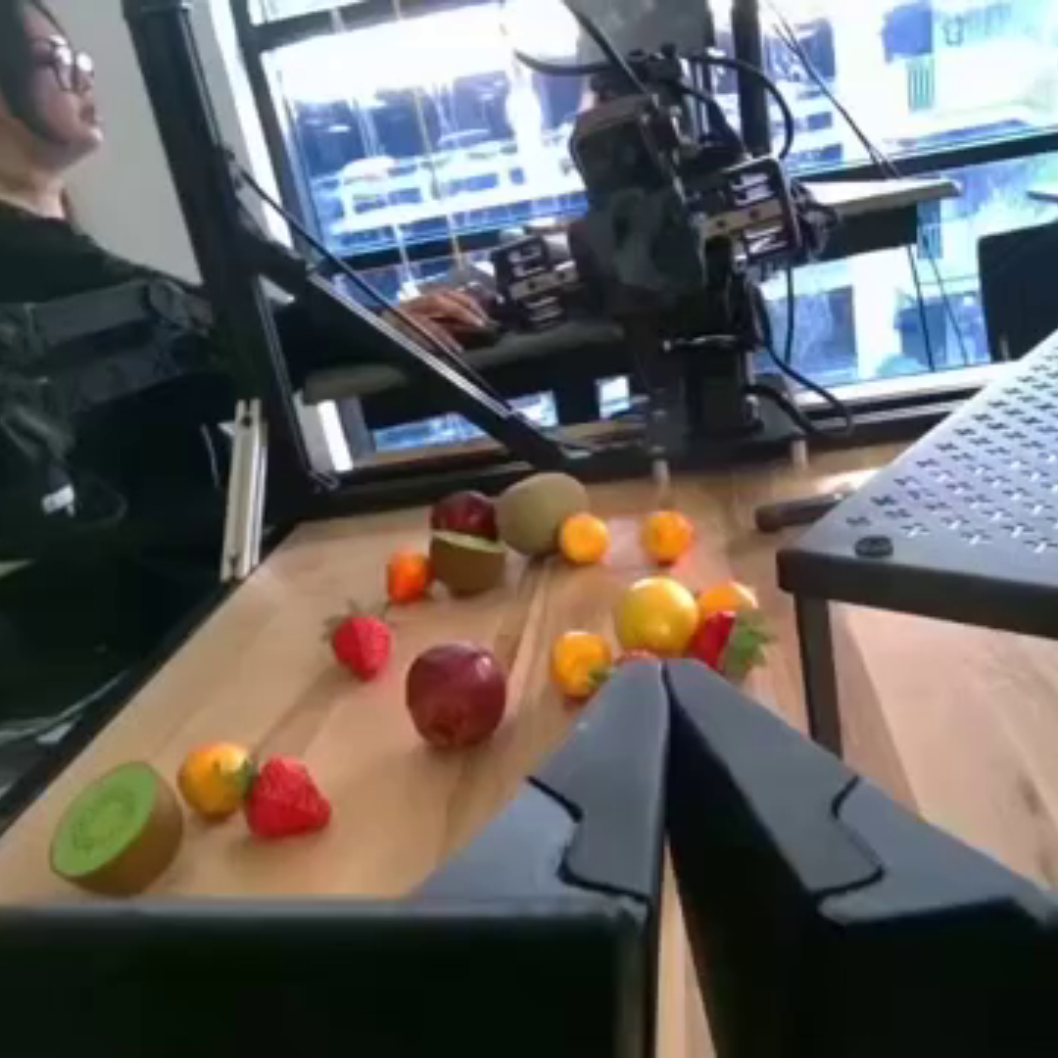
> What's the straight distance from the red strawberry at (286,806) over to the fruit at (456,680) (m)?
0.088 metres
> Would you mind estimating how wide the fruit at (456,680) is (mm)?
44 millimetres
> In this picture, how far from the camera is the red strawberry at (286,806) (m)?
0.393 metres
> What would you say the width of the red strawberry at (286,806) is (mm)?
29 millimetres
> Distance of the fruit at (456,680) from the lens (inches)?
16.8 inches
